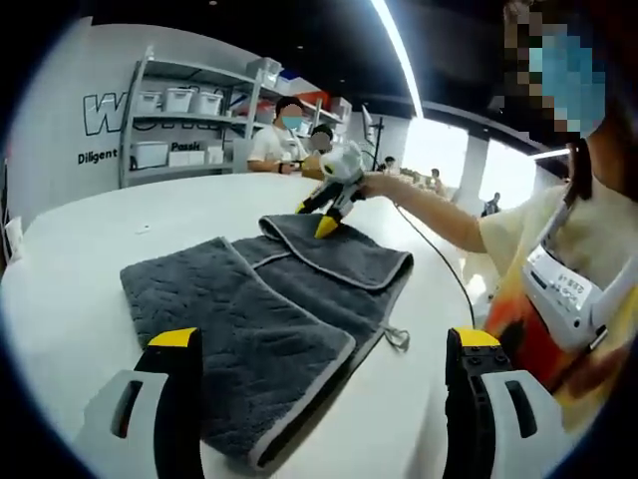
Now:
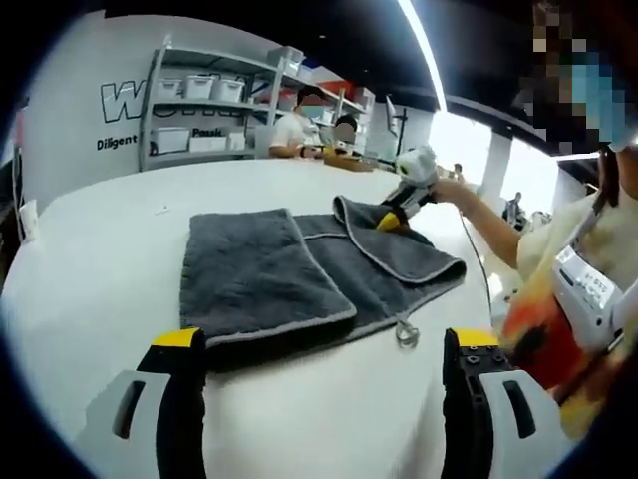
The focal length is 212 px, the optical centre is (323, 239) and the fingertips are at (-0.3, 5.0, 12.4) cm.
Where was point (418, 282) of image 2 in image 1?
[382, 287]
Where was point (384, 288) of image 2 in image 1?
[355, 301]
